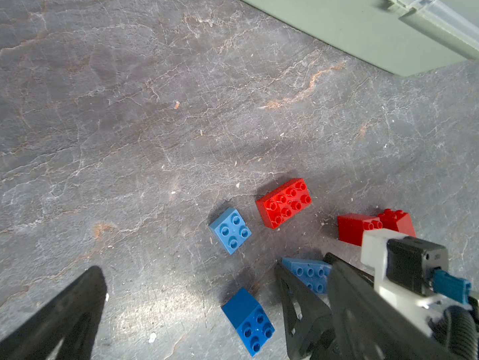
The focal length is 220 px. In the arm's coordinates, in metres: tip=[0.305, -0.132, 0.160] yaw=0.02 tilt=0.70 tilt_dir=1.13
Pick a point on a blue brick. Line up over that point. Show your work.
Blue brick: at (244, 312)
Going straight down, the gripper lands at: (164, 227)
Error right in the image ~ 0.078 m
Error up in the image ~ -0.080 m
Image right, in the arm's axes = (cos(yaw), sin(yaw)) = (cos(0.02), sin(0.02)) = (1.000, 0.020)
Image up, in the arm's axes = (-sin(yaw), cos(yaw)) = (-0.020, 1.000)
Move = error right * image right + error up * image up = 0.078 * (1.000, 0.020) + (-0.080) * (-0.020, 1.000) = (0.080, -0.078) m
New position = tip + move = (0.305, -0.132) + (0.080, -0.078) = (0.385, -0.210) m
Length of the move = sqrt(0.080**2 + (-0.078)**2) = 0.112 m
Lined up to begin with (within 0.02 m)? 0.112 >= 0.02, so no
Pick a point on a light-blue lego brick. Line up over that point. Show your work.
Light-blue lego brick: at (310, 271)
Going straight down, the gripper lands at: (164, 227)
Error right in the image ~ 0.170 m
Error up in the image ~ -0.055 m
Image right, in the arm's axes = (cos(yaw), sin(yaw)) = (cos(0.02), sin(0.02)) = (1.000, 0.020)
Image up, in the arm's axes = (-sin(yaw), cos(yaw)) = (-0.020, 1.000)
Move = error right * image right + error up * image up = 0.170 * (1.000, 0.020) + (-0.055) * (-0.020, 1.000) = (0.171, -0.052) m
New position = tip + move = (0.305, -0.132) + (0.171, -0.052) = (0.476, -0.184) m
Length of the move = sqrt(0.171**2 + (-0.052)**2) = 0.179 m
Lined up to begin with (within 0.02 m)? 0.179 >= 0.02, so no
